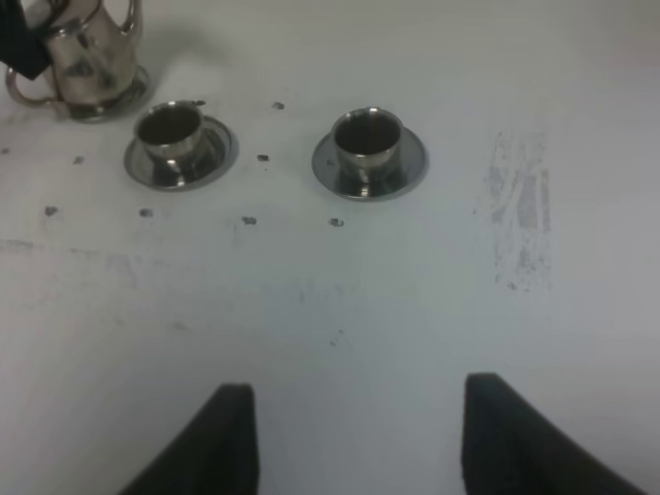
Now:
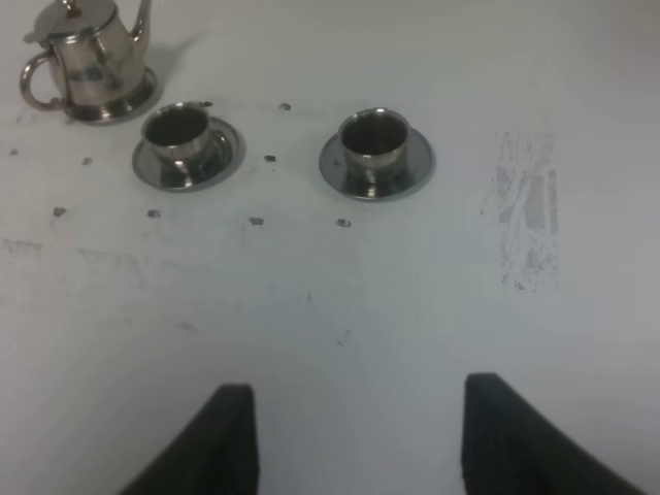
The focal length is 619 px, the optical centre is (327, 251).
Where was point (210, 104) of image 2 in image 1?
[203, 103]
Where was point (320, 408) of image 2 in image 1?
[313, 408]
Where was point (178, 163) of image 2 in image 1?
[171, 162]
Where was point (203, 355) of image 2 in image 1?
[196, 355]
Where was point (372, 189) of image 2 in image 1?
[365, 188]
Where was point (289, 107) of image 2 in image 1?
[282, 106]
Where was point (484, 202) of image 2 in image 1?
[477, 202]
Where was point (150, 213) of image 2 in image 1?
[142, 213]
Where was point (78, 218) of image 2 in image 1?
[70, 217]
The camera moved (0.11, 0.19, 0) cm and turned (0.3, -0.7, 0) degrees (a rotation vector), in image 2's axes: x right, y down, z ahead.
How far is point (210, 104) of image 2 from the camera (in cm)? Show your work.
Match in image 1: (203, 103)
Lens distortion: small
With the camera's turn undone = (203, 103) rotated by (-0.3, 0.7, 0) degrees = (211, 107)
Disparity in y = 107 - 104 = 3 px, too small to triangulate
Estimated depth ≈ 60.8 cm
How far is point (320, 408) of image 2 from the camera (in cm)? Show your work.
Match in image 1: (313, 408)
Lens distortion: small
With the camera's turn undone = (313, 408) rotated by (-0.3, 0.7, 0) degrees = (321, 411)
Disparity in y = 411 - 408 = 3 px, too small to triangulate
Estimated depth ≈ 38.9 cm
